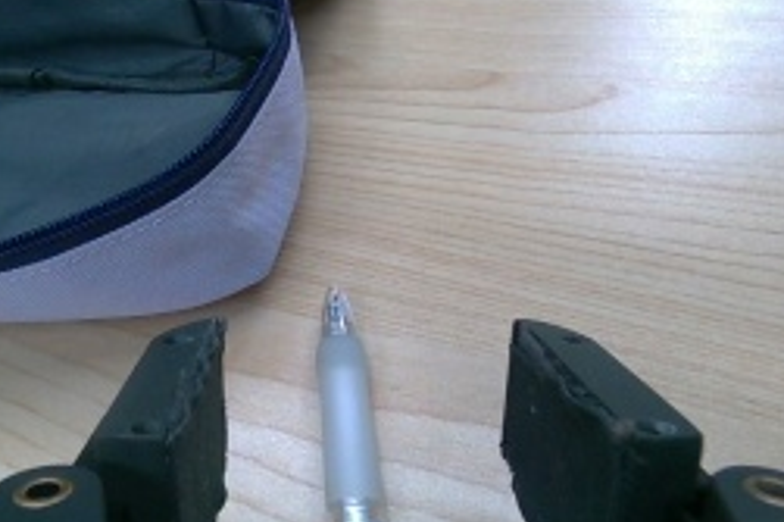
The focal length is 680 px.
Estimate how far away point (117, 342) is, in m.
0.178
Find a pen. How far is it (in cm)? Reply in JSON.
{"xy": [351, 473], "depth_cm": 14.4}
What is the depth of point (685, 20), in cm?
20.1
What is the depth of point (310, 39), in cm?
22.8
